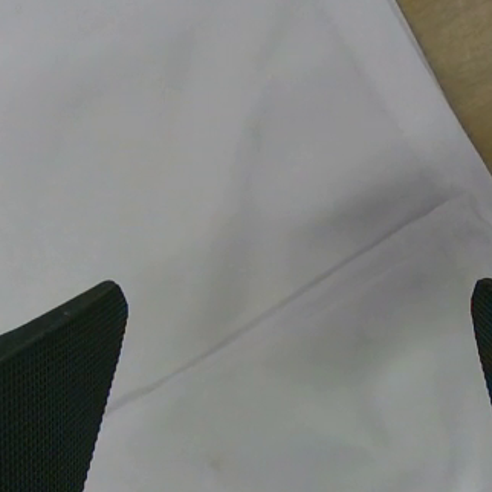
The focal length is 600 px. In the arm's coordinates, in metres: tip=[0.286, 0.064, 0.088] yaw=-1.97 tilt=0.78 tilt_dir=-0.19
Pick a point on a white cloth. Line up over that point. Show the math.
White cloth: pixel (129, 64)
Spot straight below the gripper: (343, 247)
Gap right in the image: about -0.081 m
Gap up in the image: about 0.068 m
Image right, in the arm's axes = (cos(yaw), sin(yaw)) = (cos(-1.97), sin(-1.97)) = (-0.389, -0.921)
Image up, in the arm's axes = (-sin(yaw), cos(yaw)) = (0.921, -0.389)
Move = gap right * image right + gap up * image up = -0.081 * (-0.389, -0.921) + 0.068 * (0.921, -0.389) = (0.094, 0.048) m
Target = tip + move = (0.286, 0.064) + (0.094, 0.048) = (0.380, 0.112) m
Distance to move = sqrt(0.094^2 + 0.048^2) = 0.106 m
Already lined up (within 0.02 m)? 0.106 >= 0.02, so no
